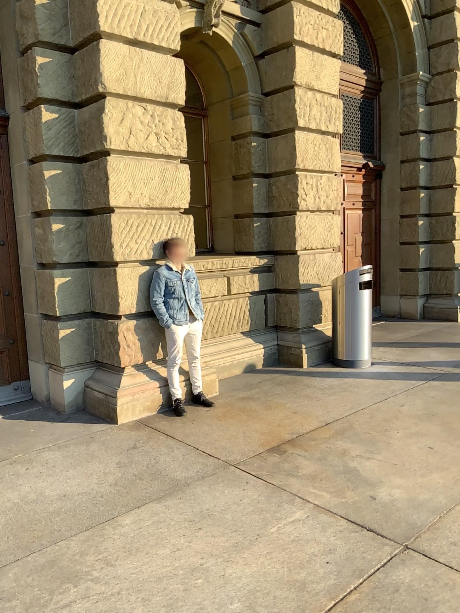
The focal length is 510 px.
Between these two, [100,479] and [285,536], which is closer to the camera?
[285,536]

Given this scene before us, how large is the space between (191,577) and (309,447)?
1719mm

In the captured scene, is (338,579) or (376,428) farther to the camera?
(376,428)

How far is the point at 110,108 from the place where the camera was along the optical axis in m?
4.69

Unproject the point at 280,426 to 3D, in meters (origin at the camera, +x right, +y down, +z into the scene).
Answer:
(0.46, 1.13, 4.53)

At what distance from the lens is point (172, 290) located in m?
4.91

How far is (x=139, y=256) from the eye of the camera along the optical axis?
490 cm

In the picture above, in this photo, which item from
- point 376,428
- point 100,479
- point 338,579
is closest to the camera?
point 338,579

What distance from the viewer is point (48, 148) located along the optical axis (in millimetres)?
4805

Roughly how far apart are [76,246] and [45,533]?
2797mm

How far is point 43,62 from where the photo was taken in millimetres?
4668

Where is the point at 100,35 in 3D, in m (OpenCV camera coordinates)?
(-1.17, -2.40, 4.62)

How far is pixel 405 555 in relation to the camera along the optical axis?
2.64 metres

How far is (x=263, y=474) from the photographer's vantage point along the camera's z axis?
359cm

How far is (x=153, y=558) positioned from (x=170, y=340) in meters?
2.45

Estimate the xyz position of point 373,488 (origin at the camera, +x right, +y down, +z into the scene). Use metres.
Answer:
(0.95, 1.23, 3.32)

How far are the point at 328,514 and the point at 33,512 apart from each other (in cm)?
182

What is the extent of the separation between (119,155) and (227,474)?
3.00 m

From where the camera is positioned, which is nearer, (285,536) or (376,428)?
(285,536)

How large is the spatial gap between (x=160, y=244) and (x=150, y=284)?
1.33 feet

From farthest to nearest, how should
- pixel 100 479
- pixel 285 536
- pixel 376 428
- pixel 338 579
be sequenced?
pixel 376 428 → pixel 100 479 → pixel 285 536 → pixel 338 579

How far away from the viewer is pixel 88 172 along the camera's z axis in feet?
15.9

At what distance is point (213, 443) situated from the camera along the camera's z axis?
4.20 metres
